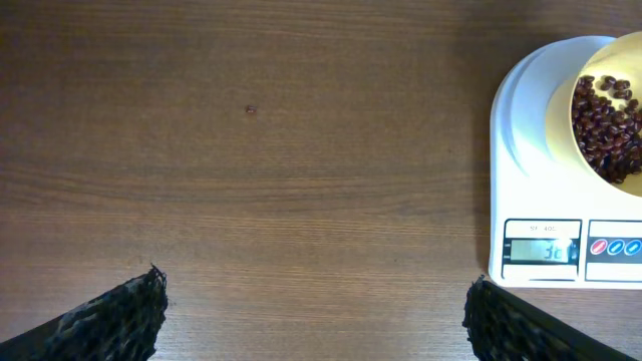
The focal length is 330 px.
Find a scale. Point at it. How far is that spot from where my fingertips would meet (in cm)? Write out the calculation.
Where the fingertips would meet: at (318, 296), depth ~ 9.5 cm
Scale: at (565, 216), depth ~ 28.4 cm
Ahead = object depth - fingertip depth = 28.4 - 9.5 = 18.9 cm
Right of the fingertips ~ 21.6 cm
Down from the fingertips ~ -0.3 cm
Total distance = sqrt(ahead**2 + right**2 + down**2) = sqrt(18.9**2 + 21.6**2 + (-0.3)**2) = 28.7 cm
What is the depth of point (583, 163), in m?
0.230
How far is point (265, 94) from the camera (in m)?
0.317
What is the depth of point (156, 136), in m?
0.316
